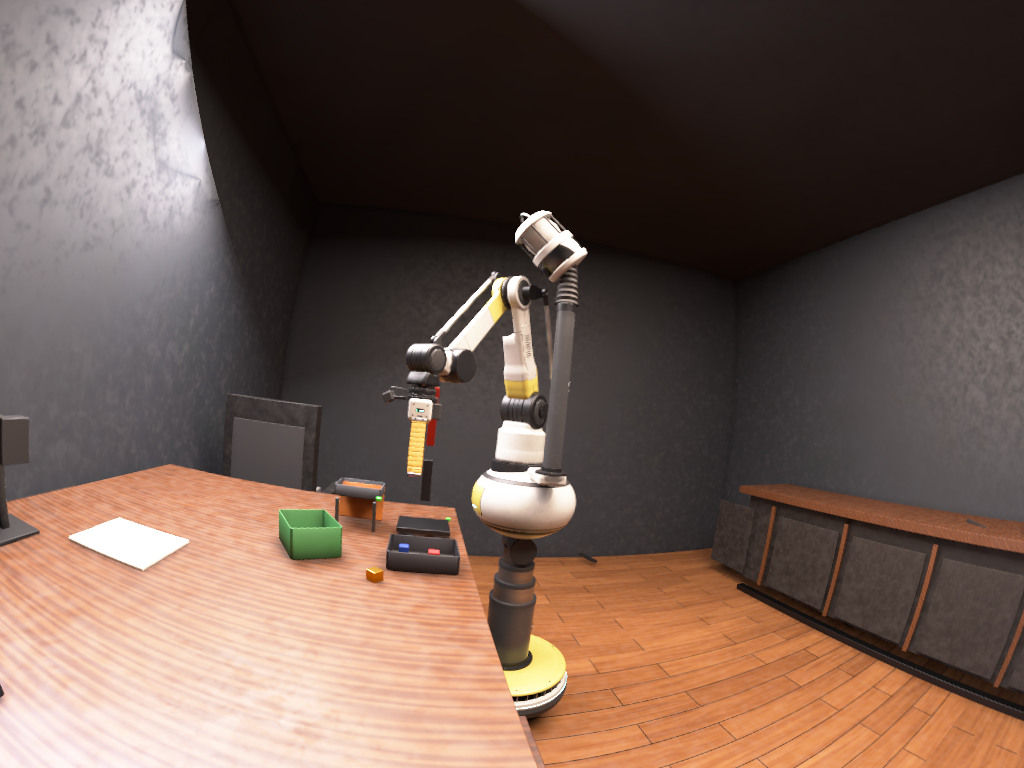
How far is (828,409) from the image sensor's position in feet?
8.010

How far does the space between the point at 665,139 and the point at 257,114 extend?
2.195 m

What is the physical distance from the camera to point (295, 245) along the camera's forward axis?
2.603m

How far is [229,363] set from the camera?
6.162 feet

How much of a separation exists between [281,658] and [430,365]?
25.55 inches

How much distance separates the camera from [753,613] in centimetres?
201.4

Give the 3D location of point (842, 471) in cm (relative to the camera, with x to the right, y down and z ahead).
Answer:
(239.0, 63.3, 222.6)

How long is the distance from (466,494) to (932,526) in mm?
3050

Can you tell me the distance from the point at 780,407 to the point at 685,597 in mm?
1782

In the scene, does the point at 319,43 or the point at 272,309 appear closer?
the point at 319,43

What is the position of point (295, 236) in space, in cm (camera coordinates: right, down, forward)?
(-158.4, -107.9, 256.3)

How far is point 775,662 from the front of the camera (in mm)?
1421

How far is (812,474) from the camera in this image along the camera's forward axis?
251.0cm

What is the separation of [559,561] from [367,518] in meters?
2.318

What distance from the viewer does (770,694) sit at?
1174mm

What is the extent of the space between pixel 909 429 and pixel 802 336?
1.266 metres

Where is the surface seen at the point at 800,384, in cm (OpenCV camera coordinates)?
(235.7, 0.4, 275.9)

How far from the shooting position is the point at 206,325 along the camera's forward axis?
157.7 centimetres

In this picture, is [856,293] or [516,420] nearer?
[516,420]

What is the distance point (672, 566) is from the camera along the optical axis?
2.995 metres

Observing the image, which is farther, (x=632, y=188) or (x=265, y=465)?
(x=632, y=188)

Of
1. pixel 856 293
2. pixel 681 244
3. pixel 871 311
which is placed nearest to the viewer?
pixel 871 311

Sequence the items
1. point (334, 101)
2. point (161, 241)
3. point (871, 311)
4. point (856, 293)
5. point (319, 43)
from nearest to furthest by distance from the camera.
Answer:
point (161, 241)
point (319, 43)
point (334, 101)
point (871, 311)
point (856, 293)
